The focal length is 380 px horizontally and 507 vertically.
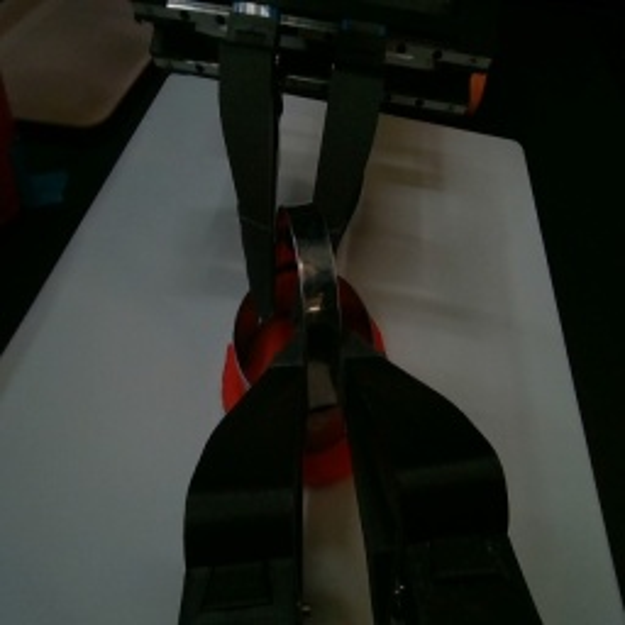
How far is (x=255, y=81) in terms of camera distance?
0.153 m

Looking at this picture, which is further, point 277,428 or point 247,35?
point 247,35

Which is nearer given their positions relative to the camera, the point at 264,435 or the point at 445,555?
the point at 445,555

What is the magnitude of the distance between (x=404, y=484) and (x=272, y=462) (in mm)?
27

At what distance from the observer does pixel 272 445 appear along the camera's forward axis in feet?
0.284

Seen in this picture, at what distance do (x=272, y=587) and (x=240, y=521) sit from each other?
0.010m

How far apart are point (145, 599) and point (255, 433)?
0.097 m

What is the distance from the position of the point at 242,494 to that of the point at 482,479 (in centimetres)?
4.6

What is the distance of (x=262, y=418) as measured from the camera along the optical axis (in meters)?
0.098

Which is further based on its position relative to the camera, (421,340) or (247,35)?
(421,340)

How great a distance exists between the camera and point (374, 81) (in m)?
0.156

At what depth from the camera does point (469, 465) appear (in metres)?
0.074

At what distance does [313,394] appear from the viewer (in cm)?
12.5

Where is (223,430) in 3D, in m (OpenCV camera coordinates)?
(-0.023, 0.021, 0.095)

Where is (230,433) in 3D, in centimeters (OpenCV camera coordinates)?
(-2.0, 2.1, 9.1)

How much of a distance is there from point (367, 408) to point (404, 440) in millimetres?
15

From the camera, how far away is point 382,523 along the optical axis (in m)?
0.106

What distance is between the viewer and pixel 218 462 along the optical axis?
80 mm

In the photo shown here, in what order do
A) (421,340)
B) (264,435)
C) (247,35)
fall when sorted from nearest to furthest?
(264,435)
(247,35)
(421,340)

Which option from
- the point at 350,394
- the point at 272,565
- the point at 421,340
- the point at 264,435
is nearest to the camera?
the point at 272,565

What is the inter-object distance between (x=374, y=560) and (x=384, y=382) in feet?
0.119

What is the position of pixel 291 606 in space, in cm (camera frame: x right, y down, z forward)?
(-0.4, 3.7, 6.5)

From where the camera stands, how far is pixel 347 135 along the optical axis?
6.27 inches
